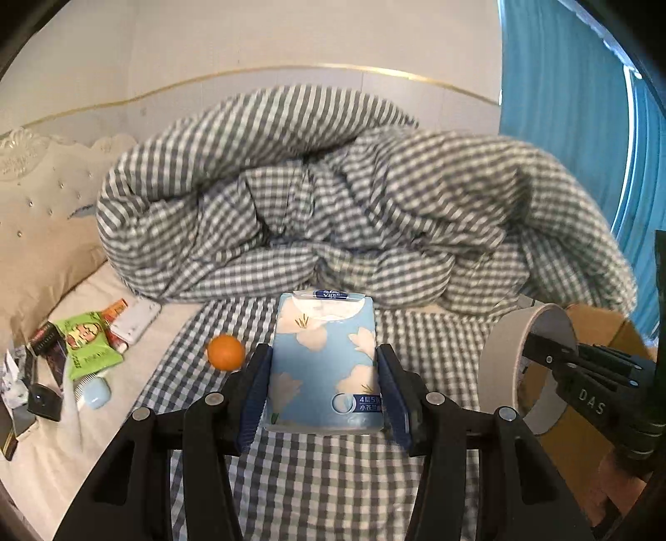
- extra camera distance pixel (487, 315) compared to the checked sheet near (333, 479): 20.4cm.
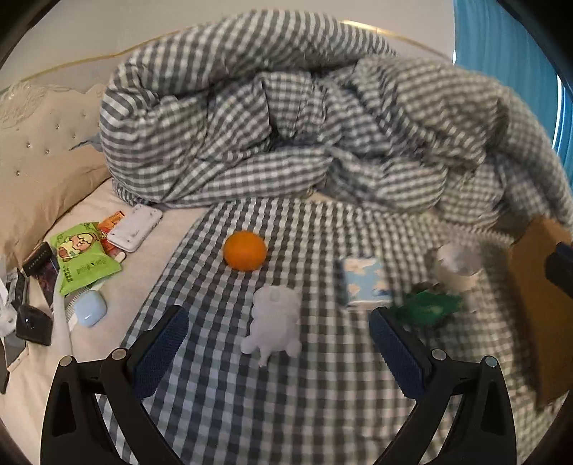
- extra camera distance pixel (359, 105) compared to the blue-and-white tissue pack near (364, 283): 7.4cm.
